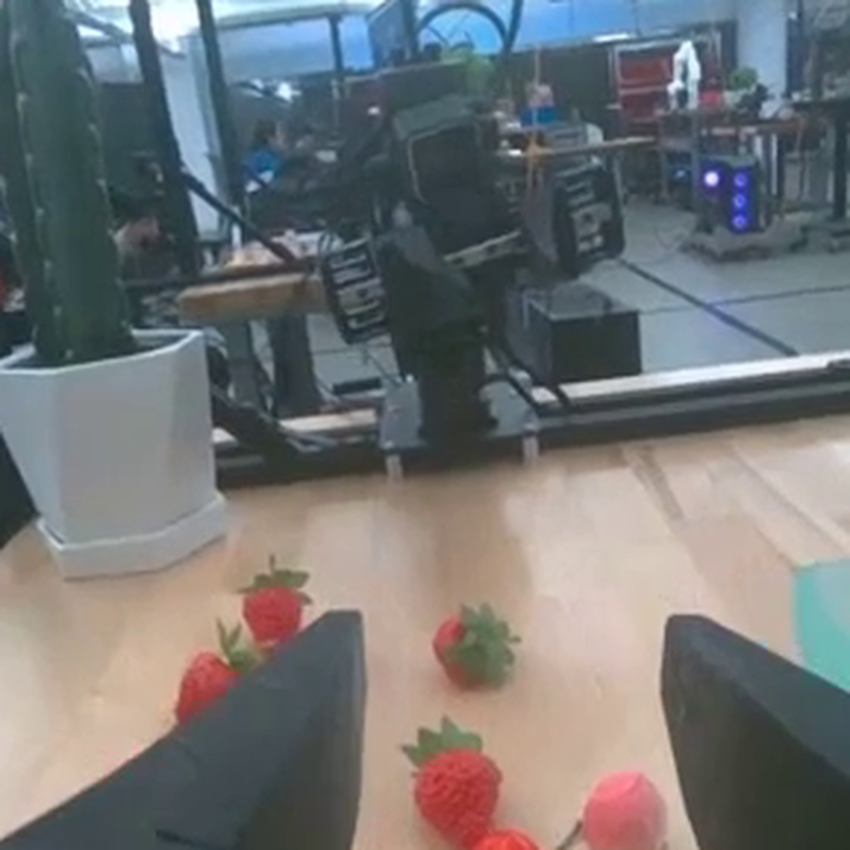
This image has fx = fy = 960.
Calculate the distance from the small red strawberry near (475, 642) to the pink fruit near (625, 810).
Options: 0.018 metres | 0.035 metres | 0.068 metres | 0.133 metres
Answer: 0.133 metres
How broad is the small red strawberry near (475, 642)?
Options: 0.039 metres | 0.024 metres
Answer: 0.039 metres
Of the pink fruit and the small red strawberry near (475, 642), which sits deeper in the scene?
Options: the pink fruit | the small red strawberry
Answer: the small red strawberry
